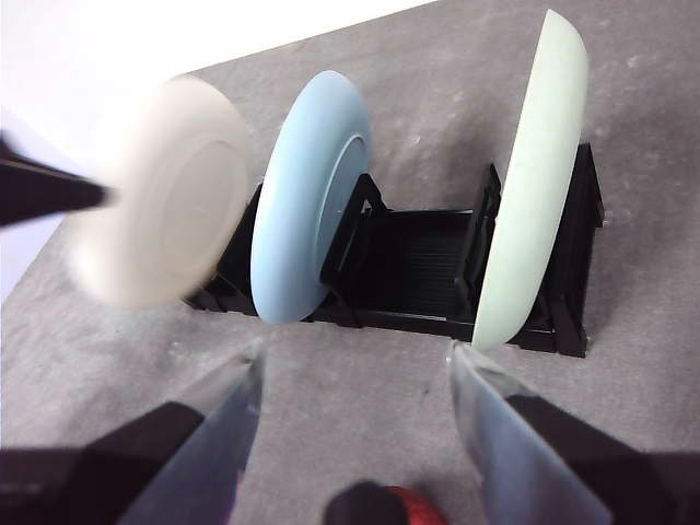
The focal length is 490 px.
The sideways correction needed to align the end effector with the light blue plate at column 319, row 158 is 24 mm left.
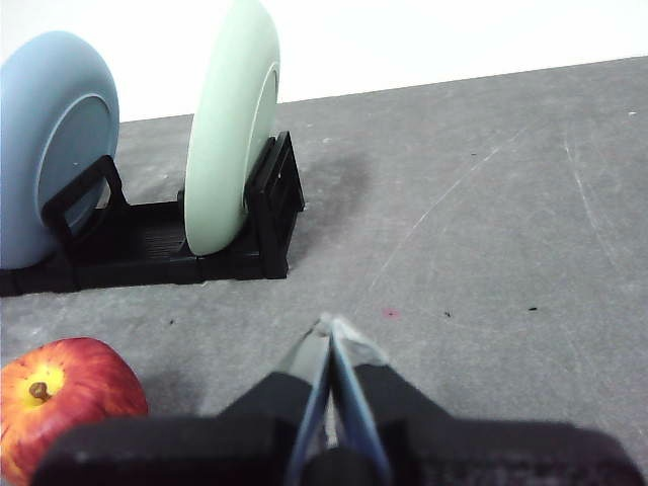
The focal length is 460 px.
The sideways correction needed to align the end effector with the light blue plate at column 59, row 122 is 198 mm left.
